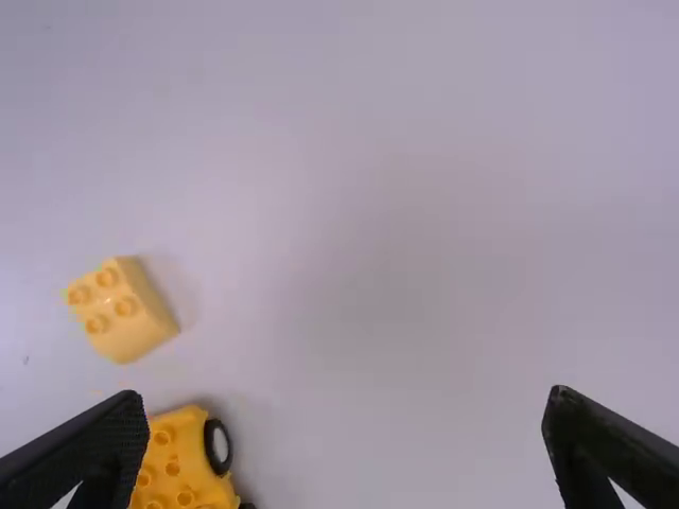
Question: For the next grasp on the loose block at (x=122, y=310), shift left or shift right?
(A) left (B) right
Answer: A

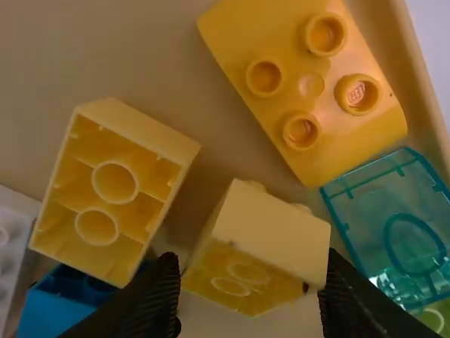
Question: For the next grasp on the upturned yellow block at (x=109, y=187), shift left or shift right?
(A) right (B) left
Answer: B

